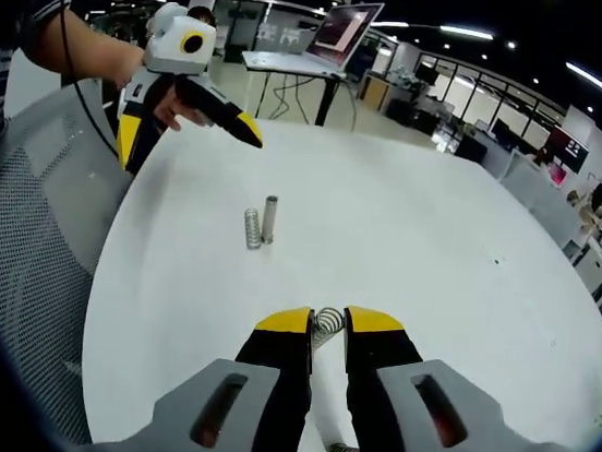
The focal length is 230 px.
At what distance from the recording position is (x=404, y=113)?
4.276 m

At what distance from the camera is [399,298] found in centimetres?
23.0

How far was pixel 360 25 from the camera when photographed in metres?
0.438

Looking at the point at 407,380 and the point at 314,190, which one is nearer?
the point at 407,380

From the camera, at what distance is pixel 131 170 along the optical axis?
0.279 m

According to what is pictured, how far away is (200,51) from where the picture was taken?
18.1cm

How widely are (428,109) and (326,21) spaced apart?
4.927 meters

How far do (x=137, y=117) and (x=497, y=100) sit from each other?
20.241 feet

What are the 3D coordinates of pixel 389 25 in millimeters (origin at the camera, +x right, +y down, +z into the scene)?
(2184, -5157, 3943)

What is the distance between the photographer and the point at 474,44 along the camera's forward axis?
2.748 meters

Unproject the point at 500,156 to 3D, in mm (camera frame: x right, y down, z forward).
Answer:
(3633, -1214, 2921)

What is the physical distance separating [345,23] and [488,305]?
79.6cm

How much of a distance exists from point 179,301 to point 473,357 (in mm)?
310

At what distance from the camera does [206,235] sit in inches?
9.51

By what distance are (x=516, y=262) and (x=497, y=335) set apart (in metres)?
0.250

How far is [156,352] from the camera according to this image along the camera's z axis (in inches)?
5.42

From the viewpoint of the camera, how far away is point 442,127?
4.350 m

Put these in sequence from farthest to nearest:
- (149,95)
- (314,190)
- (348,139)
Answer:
1. (348,139)
2. (314,190)
3. (149,95)

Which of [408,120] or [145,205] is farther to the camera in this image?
[408,120]

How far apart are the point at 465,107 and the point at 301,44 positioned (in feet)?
13.907

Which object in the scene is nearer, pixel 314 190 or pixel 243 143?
pixel 314 190

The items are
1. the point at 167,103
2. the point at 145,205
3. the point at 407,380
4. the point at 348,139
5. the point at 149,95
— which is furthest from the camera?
the point at 348,139

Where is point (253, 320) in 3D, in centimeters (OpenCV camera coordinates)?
(-4.2, 8.1, 18.4)
